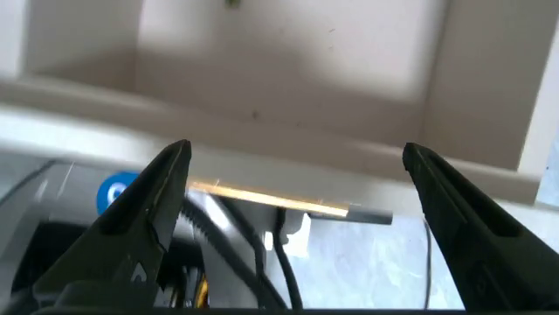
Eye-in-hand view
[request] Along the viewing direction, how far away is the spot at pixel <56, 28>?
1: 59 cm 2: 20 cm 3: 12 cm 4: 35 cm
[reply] 2
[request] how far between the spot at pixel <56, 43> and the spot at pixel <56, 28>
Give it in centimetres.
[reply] 1 cm
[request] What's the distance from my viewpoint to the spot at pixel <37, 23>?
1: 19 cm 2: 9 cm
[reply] 1
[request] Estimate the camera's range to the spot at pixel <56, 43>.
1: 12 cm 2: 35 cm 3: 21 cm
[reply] 3
